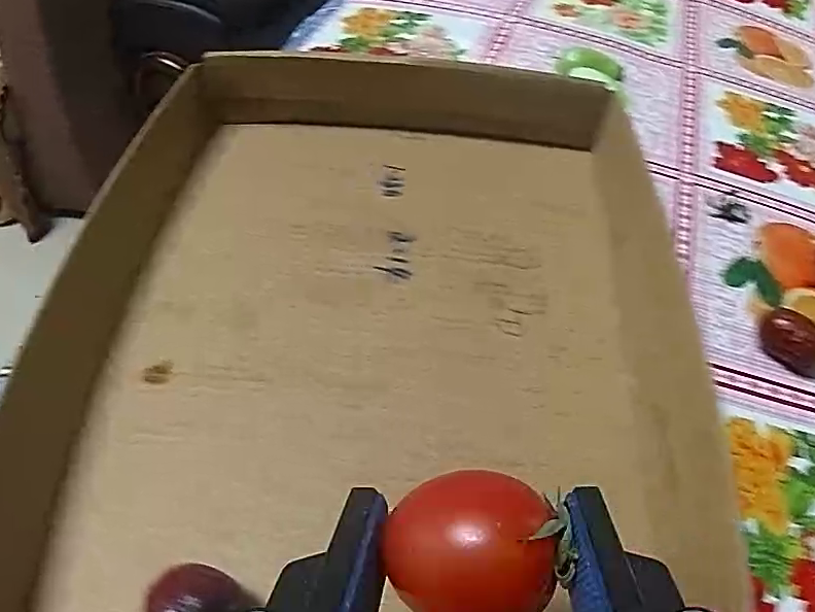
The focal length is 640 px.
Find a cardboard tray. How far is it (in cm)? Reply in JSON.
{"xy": [637, 242], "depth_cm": 23.9}
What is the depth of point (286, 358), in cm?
20.9
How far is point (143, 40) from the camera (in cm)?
109.6
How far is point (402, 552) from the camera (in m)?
0.106
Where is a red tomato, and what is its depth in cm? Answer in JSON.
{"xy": [470, 549], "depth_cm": 10.1}
